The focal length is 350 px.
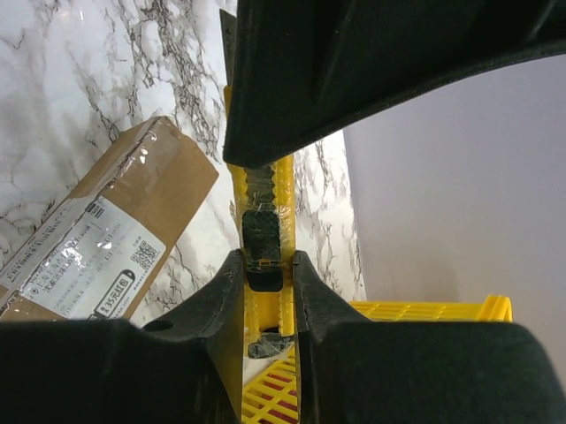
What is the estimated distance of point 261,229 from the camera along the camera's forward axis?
13.1 centimetres

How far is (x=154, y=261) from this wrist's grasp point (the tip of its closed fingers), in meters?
0.148

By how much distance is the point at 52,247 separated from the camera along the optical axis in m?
0.215

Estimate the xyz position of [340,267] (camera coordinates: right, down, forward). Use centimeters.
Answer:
(9.6, 9.2, 59.9)

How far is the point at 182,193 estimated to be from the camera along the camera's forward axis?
0.924 ft

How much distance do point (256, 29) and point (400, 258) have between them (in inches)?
22.76

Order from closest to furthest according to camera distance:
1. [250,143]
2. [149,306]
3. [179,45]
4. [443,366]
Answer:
1. [443,366]
2. [250,143]
3. [149,306]
4. [179,45]

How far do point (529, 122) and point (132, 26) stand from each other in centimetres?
47.9

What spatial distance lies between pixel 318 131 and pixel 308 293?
0.048 m

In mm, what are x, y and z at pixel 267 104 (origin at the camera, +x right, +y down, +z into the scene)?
(-5, -31, 100)

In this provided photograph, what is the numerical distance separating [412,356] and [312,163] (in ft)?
1.703

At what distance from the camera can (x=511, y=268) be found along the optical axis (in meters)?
0.496

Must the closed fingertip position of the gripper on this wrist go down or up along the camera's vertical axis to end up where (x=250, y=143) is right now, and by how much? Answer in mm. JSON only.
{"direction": "up", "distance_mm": 42}

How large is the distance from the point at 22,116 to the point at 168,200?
5.04 inches

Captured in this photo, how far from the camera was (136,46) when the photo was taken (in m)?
0.332

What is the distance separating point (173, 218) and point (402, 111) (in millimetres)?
419

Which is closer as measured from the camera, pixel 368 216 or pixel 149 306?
pixel 149 306

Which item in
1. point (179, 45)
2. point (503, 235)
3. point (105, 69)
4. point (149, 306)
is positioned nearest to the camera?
point (105, 69)

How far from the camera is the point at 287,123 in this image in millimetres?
103

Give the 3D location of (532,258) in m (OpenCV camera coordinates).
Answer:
(0.343, 0.062, 0.476)

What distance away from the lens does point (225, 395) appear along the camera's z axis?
0.303 ft

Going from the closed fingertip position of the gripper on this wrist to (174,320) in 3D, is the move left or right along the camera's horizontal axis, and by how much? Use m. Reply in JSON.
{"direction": "left", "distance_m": 0.019}

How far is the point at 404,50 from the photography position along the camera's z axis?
8.6cm

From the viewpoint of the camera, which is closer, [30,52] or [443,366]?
[443,366]

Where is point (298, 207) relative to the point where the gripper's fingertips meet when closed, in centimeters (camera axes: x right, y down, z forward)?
(2.5, -2.9, 36.4)

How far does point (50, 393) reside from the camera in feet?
0.103

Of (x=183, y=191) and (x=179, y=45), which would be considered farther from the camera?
(x=179, y=45)
